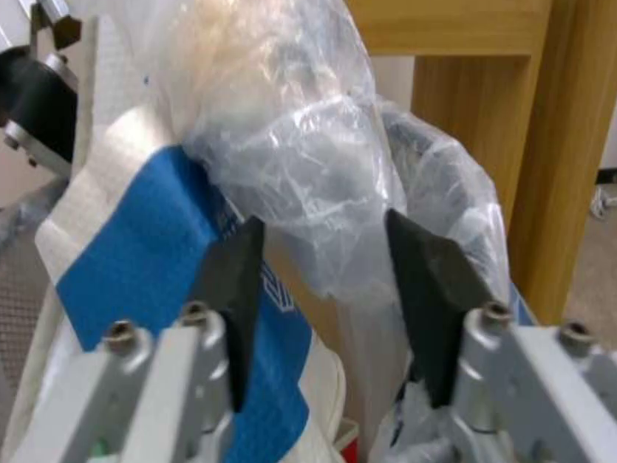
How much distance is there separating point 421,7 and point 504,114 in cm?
21.3

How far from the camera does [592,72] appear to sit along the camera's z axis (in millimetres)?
577

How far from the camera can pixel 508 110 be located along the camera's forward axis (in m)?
0.593

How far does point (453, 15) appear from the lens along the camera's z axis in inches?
20.13

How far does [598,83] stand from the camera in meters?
0.581

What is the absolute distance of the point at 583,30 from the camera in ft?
1.890

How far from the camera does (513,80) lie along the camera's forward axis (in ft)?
1.910

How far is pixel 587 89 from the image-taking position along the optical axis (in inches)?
22.96

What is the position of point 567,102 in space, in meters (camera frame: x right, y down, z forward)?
(0.429, -0.161, 0.604)

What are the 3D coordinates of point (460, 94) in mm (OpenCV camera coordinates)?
(294, -198, 702)

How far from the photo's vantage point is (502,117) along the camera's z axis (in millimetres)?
600
